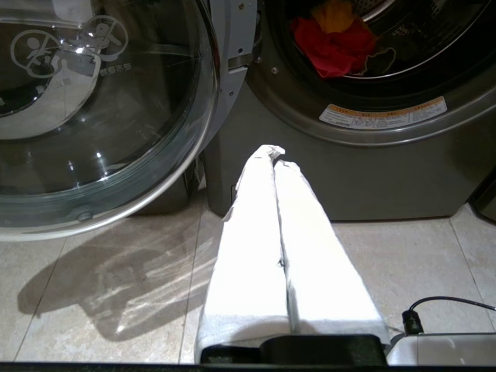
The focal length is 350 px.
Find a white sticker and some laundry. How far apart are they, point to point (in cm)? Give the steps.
White sticker: pixel (345, 118), depth ≈ 66.4 cm
Laundry: pixel (336, 50), depth ≈ 72.5 cm
Gap across the image ≈ 15.3 cm
Depth gap = 72.5 - 66.4 = 6.1 cm
Distance = √(gap across the image² + depth gap²) = √(15.3² + 6.1²) = 16.5 cm
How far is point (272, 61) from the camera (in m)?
0.584
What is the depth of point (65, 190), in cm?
47.6
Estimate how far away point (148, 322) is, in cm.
73.0
